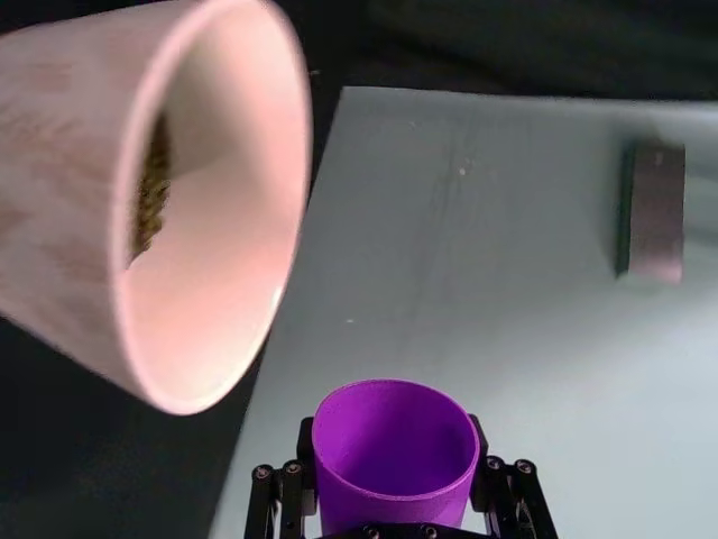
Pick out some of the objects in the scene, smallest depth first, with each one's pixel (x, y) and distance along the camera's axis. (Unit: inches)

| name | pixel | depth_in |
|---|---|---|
| pink cup | [177, 327] | 7.0 |
| dark brown rectangular block | [653, 233] | 29.7 |

